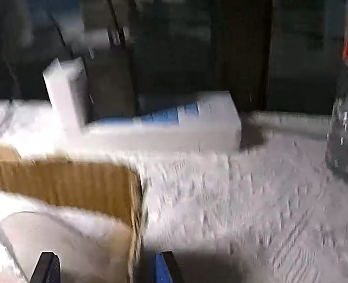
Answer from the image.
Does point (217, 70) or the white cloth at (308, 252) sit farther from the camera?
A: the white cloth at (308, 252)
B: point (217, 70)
B
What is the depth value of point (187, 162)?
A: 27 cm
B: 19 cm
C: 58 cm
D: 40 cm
A
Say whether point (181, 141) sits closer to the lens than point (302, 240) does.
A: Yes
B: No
B
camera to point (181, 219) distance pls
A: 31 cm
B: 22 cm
B
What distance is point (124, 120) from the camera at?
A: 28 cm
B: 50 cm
A
